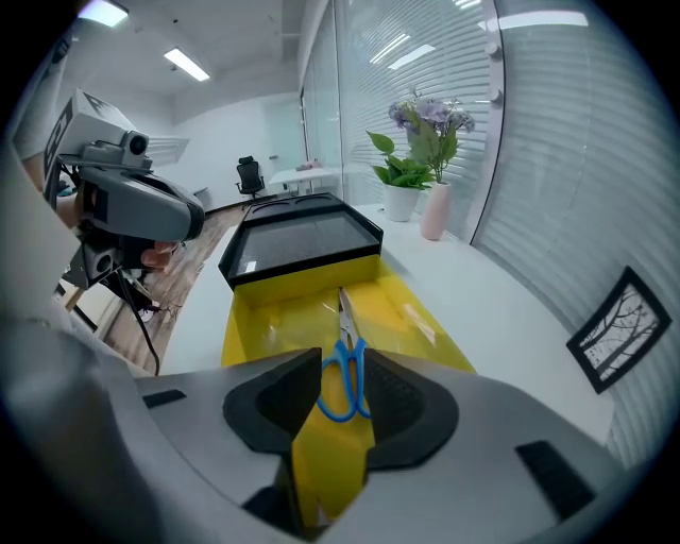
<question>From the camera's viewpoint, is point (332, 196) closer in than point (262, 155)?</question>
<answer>yes</answer>
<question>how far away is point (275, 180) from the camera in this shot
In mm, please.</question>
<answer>1491</answer>
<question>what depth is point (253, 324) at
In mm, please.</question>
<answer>183</answer>
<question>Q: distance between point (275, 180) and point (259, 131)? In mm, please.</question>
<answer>3326</answer>
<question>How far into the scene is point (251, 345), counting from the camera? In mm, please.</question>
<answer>161</answer>
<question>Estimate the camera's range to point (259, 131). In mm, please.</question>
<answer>3033</answer>
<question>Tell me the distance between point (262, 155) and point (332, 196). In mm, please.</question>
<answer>4653</answer>
